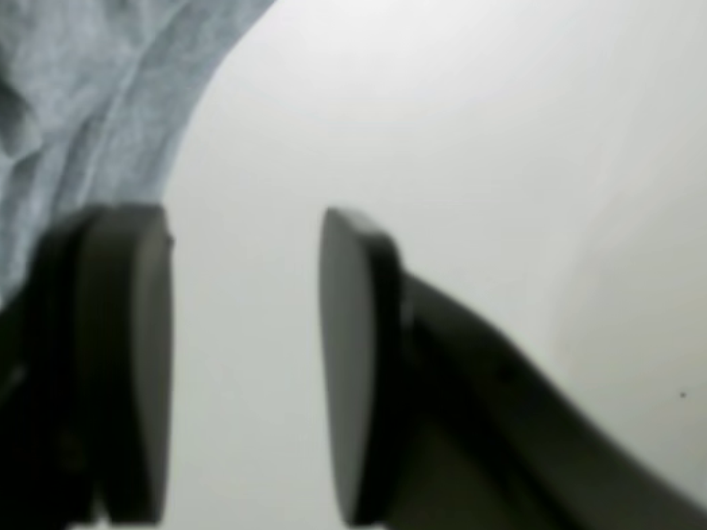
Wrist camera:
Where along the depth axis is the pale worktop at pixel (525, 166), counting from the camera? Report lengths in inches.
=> 13.0 inches, roughly.
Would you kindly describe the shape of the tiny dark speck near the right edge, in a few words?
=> A small, roundish dot
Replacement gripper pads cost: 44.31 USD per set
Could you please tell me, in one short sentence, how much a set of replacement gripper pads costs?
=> A set of replacement gripper pads costs 44.31 USD.
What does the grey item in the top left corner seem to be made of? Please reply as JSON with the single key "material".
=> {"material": "fabric"}
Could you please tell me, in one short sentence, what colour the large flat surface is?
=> The large flat surface is white.
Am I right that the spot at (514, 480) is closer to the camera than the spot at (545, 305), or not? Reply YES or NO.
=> YES
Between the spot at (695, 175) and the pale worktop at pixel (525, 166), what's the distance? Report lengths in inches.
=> My estimate is 5.7 inches.
